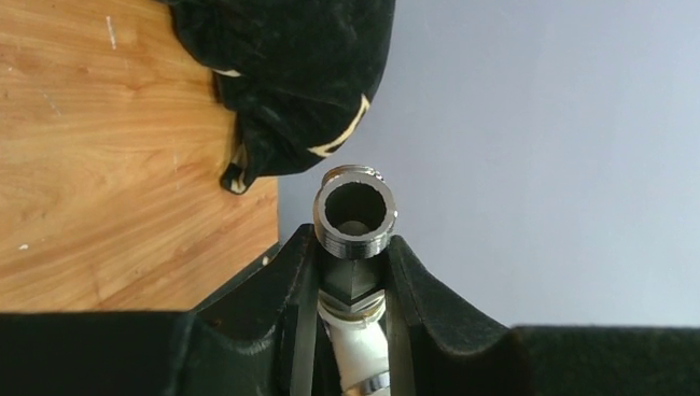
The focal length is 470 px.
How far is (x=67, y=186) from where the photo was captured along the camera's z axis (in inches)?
13.97

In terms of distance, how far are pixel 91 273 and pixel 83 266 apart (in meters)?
0.011

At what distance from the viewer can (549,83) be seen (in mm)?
732

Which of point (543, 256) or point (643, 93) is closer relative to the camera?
point (643, 93)

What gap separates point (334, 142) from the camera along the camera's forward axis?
623mm

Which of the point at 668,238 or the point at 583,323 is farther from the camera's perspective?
the point at 583,323

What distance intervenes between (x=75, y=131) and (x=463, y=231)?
622mm

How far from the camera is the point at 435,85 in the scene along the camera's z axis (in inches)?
30.28

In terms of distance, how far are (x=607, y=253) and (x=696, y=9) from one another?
39.6cm

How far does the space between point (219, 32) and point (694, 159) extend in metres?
0.722

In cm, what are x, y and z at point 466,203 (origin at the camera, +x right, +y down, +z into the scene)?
(20.2, 1.0, 80.1)

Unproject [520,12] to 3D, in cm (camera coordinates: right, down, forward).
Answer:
(27.0, -29.4, 71.8)

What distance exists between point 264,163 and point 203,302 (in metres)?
0.194

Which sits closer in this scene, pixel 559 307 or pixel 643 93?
pixel 643 93

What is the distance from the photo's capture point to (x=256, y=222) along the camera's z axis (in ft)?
2.338

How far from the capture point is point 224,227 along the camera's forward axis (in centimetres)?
61.1

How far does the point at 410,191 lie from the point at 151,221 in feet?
1.541

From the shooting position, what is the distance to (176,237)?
503mm

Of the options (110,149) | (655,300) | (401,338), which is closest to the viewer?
(401,338)

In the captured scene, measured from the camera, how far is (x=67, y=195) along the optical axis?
35.5 centimetres

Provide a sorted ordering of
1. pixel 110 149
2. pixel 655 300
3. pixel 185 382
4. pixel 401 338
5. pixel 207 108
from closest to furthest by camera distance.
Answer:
1. pixel 185 382
2. pixel 401 338
3. pixel 110 149
4. pixel 207 108
5. pixel 655 300

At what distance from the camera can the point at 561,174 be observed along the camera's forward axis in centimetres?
75.8

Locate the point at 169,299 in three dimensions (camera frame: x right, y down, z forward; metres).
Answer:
(-0.192, 0.108, 0.498)
